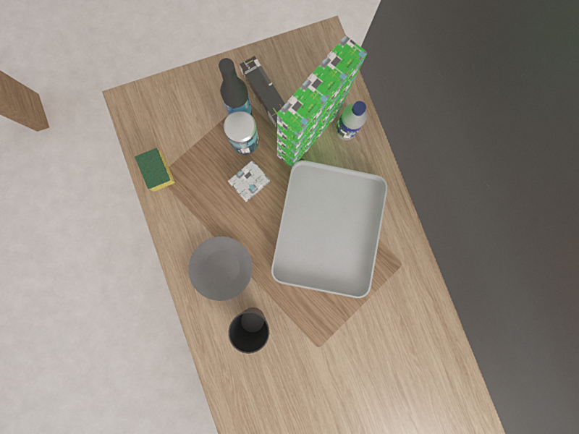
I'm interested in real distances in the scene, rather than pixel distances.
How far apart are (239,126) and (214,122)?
147 millimetres

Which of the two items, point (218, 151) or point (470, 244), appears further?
point (470, 244)

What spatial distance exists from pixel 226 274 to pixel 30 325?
1.380m

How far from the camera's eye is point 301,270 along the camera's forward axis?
0.757 meters

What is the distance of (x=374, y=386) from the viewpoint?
0.744m

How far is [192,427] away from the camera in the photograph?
1.439 m

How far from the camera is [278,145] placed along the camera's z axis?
2.250 feet

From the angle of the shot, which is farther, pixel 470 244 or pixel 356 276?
pixel 470 244

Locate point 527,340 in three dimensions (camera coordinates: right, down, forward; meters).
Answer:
(0.618, 0.320, 0.755)

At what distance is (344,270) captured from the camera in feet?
2.499

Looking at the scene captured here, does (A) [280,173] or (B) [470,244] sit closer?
(A) [280,173]

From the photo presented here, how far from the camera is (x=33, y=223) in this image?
1.487 meters

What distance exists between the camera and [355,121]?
27.08 inches

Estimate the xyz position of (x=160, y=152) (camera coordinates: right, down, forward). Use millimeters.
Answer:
(-332, -167, 750)

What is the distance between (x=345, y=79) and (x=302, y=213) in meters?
0.342

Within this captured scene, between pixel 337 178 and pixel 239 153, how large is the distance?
0.268m

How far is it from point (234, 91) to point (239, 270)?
0.426 meters

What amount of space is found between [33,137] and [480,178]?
6.572 ft

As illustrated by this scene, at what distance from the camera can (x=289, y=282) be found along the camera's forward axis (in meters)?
0.740

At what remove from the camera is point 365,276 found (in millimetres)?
763

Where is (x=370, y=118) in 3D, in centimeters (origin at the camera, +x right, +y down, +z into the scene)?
(22.2, -27.2, 80.2)
